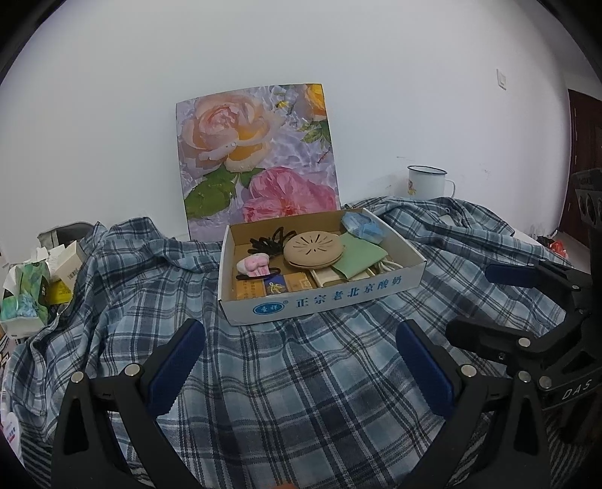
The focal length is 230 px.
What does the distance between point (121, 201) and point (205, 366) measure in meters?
0.457

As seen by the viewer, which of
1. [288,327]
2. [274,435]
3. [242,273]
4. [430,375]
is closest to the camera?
[430,375]

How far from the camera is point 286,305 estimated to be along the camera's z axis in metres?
0.231

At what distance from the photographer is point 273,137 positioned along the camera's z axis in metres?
0.396

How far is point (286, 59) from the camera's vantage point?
0.384 meters

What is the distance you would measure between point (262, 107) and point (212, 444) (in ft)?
1.632

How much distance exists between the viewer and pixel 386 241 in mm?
337

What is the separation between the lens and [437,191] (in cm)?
48.0

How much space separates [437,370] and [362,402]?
0.116 metres

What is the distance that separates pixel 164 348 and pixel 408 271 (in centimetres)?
25.1

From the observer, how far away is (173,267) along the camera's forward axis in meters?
0.326

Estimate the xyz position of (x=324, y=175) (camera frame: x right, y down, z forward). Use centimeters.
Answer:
(4.7, -15.2, 43.0)

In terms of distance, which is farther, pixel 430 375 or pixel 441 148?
pixel 441 148

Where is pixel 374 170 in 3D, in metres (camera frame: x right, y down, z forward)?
(0.199, -0.224, 0.569)

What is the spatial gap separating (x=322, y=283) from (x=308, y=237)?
0.264 feet

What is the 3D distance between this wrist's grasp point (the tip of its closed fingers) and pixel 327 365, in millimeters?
89

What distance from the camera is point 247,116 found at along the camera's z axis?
1.236 ft

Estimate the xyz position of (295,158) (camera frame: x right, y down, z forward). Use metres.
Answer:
(-0.011, -0.180, 0.413)

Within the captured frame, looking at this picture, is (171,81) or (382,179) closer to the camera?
(171,81)

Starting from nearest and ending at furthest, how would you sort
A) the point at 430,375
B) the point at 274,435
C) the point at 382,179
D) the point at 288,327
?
the point at 430,375 → the point at 274,435 → the point at 288,327 → the point at 382,179

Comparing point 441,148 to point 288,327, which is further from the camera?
point 441,148

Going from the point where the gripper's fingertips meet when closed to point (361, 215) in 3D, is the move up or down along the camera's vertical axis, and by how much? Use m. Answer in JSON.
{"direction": "up", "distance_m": 0.099}

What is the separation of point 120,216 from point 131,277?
0.227 meters

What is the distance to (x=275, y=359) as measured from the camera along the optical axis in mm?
200

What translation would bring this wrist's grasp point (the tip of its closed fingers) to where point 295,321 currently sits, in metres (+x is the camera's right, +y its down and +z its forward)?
(-0.005, 0.037, 0.112)

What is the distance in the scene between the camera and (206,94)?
0.373 m

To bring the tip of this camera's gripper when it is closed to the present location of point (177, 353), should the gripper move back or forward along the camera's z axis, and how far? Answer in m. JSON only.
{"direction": "back", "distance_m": 0.054}
